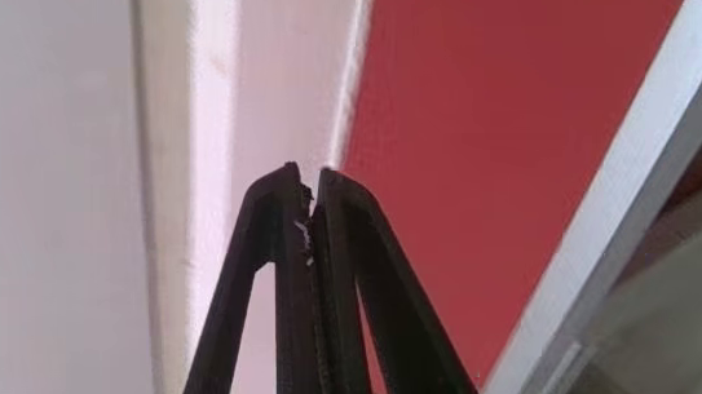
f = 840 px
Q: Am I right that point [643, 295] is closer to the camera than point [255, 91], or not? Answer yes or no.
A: no
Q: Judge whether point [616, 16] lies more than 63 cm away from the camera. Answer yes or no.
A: no
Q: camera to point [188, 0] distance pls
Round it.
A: 41 cm
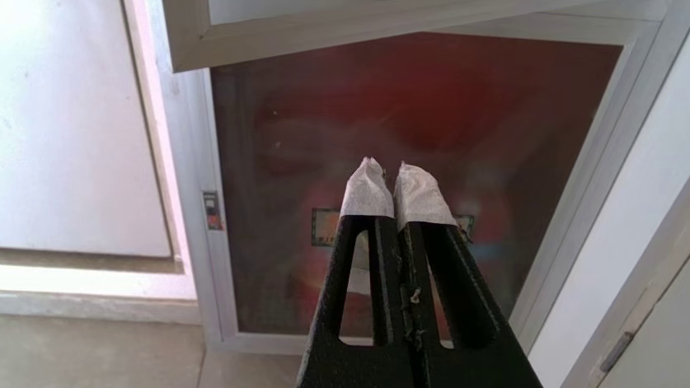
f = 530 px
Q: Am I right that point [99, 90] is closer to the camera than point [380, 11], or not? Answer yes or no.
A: no
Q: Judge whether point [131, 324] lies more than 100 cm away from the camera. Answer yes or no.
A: yes
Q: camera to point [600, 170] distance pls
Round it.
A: 79 cm
